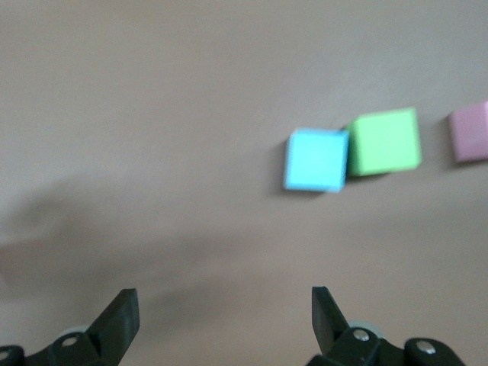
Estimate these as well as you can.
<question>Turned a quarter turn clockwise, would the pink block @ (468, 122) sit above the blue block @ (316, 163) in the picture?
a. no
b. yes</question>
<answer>a. no</answer>
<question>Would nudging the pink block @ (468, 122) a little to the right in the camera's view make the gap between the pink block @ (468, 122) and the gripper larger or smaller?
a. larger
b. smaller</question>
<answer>a. larger</answer>
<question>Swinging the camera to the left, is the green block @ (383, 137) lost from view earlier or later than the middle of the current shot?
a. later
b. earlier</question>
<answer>b. earlier</answer>
